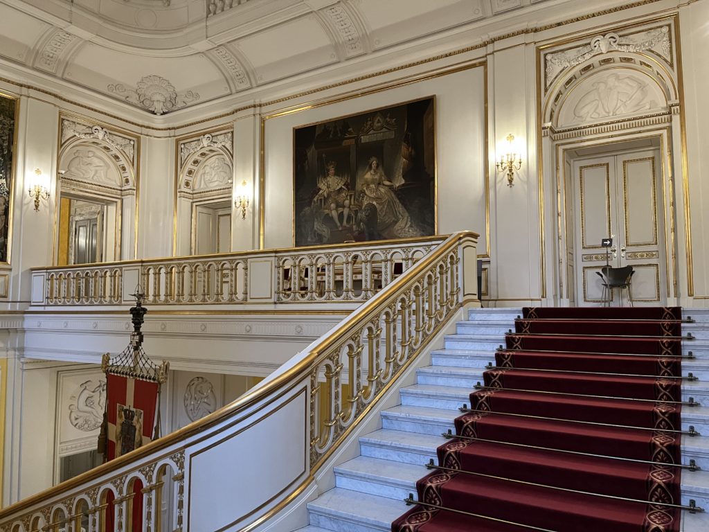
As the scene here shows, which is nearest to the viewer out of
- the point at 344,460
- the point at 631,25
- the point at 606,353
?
the point at 344,460

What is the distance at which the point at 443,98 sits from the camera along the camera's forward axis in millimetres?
8977

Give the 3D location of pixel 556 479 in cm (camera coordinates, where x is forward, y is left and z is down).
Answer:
(336, -122, 129)

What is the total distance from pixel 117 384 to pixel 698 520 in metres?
5.76

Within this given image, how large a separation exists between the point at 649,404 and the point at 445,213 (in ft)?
17.1

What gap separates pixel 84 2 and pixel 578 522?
10.6 meters

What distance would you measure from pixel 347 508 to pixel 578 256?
601 centimetres

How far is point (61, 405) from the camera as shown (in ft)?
34.2

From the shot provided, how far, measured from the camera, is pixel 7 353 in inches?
381

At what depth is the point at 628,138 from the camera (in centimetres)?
761

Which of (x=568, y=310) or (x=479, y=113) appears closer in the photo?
(x=568, y=310)

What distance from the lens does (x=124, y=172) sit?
11.7m

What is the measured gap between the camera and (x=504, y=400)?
169 inches

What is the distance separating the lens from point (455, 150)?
28.9 feet

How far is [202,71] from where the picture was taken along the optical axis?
11203mm

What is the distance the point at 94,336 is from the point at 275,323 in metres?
3.63

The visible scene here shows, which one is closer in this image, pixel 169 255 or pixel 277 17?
pixel 277 17

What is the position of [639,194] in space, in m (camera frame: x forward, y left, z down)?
(7.80, -4.00, -1.01)

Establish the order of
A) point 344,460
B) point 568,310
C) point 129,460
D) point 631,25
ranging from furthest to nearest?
point 631,25 → point 568,310 → point 344,460 → point 129,460

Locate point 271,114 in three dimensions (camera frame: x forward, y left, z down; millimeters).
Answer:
(10781, 1621, -2939)

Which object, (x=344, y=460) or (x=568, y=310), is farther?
(x=568, y=310)

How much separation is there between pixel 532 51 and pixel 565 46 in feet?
1.50

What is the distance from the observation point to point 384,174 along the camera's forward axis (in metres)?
9.36
